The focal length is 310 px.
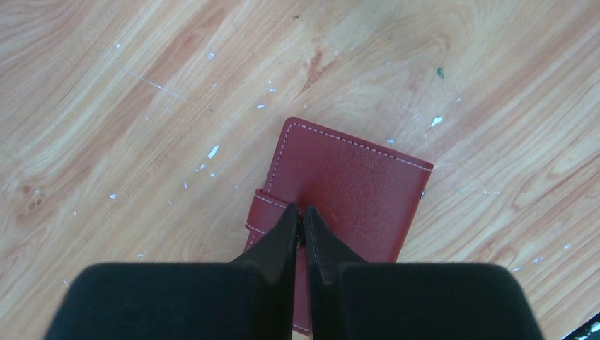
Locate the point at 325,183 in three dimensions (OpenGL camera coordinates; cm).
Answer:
(1.0, -0.5, -14.9)

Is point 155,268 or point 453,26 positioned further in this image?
point 453,26

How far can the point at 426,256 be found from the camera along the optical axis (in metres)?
0.17

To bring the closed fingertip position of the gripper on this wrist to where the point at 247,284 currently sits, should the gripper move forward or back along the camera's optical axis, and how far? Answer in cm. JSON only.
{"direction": "back", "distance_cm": 11.6}

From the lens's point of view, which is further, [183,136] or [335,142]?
[183,136]

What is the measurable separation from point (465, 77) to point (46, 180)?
10.01 inches

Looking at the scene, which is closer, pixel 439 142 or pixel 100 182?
pixel 439 142

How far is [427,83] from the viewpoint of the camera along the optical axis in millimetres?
162

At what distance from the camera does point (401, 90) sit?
164mm

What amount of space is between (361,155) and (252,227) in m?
0.06

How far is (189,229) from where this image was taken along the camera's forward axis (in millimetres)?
183

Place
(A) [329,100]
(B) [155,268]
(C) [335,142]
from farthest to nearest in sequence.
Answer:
(A) [329,100] > (C) [335,142] > (B) [155,268]

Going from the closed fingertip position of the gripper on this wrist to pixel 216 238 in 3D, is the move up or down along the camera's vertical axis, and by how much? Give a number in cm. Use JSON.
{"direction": "down", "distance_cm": 2.0}

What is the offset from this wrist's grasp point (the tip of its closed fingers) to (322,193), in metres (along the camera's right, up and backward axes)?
(0.009, 0.008, 0.000)

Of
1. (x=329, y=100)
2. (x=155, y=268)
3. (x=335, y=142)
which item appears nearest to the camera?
(x=155, y=268)

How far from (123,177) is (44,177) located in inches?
2.08

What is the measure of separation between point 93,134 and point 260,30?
118mm

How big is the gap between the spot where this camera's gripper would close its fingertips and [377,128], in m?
0.06

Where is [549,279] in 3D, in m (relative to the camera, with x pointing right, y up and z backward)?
(0.134, -0.058, -0.166)

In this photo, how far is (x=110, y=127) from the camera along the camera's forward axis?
7.15 inches

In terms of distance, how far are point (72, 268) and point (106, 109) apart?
0.342 feet

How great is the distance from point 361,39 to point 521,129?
9.8 cm

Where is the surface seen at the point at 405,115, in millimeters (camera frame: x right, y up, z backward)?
(54, 31, -165)

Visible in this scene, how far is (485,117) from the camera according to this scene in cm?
16.1

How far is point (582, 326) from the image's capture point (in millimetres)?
167

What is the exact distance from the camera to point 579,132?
157 mm

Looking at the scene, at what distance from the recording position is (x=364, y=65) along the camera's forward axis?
6.48 inches
